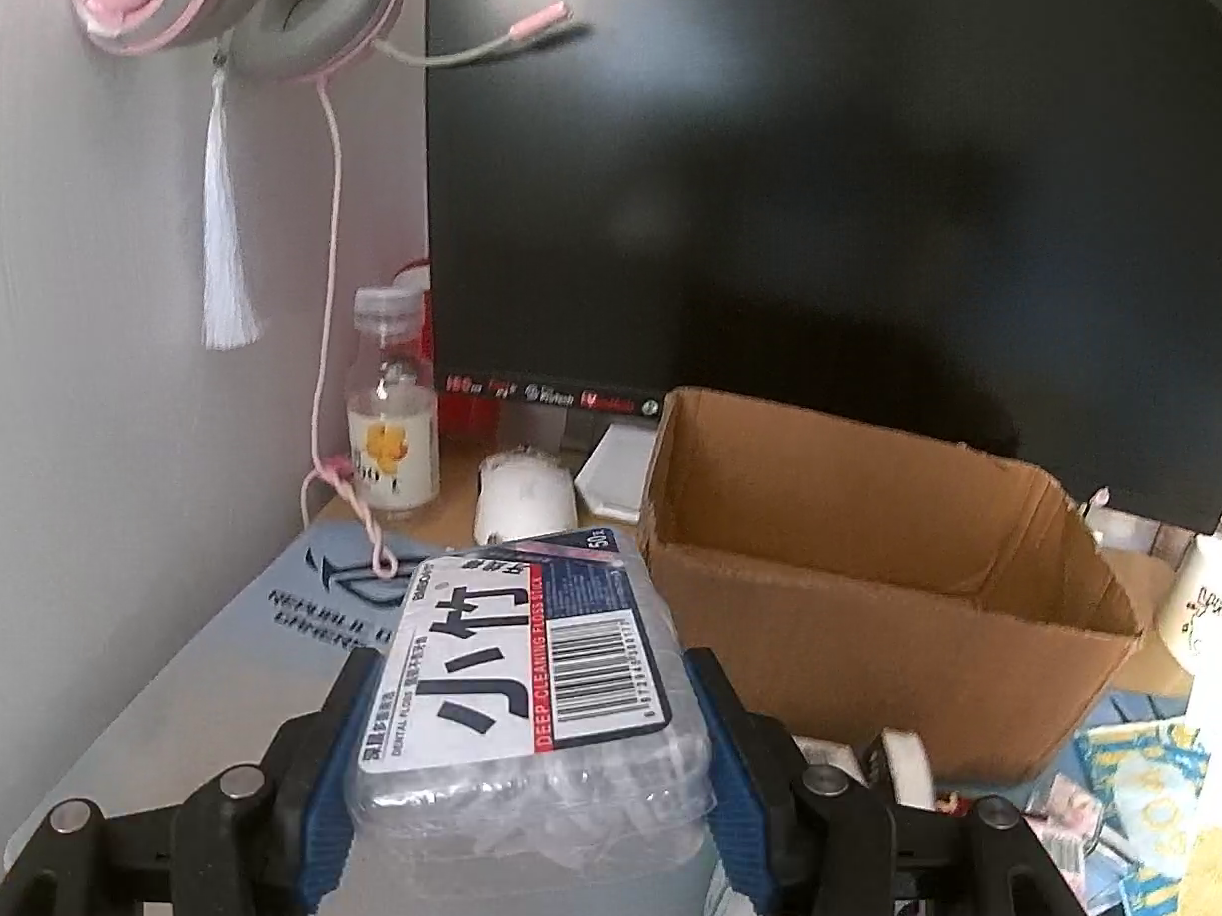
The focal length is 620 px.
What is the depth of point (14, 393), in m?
0.192
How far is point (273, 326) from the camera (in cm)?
33.2
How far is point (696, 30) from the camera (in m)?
0.209
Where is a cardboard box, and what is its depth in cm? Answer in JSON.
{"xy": [988, 581], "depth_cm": 30.7}
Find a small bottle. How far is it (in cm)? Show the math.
Pixel: (394, 468)
Endpoints: (347, 403), (435, 398)
Span in pixels = sqrt((435 - 347)^2 + (403 - 398)^2) = 88 px
True span ≈ 5.3 cm
Depth = focal length * true span / span in pixels = 620 * 5.3 / 88 = 37.3 cm
